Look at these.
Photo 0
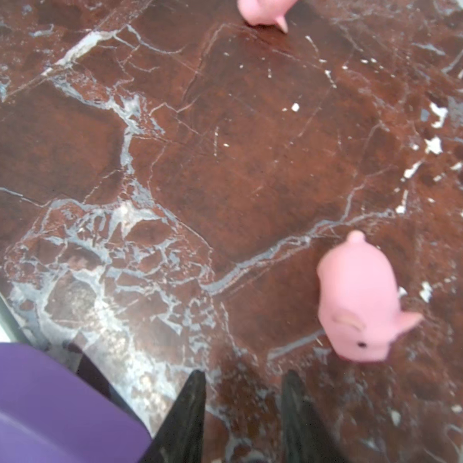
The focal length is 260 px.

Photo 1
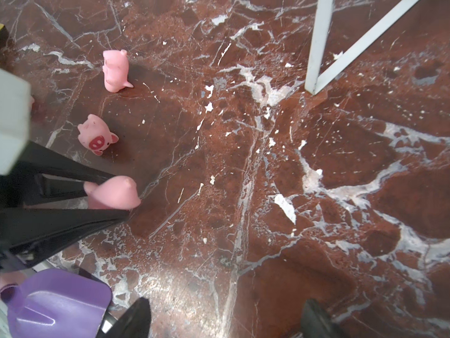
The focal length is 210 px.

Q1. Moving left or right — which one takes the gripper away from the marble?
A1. Left.

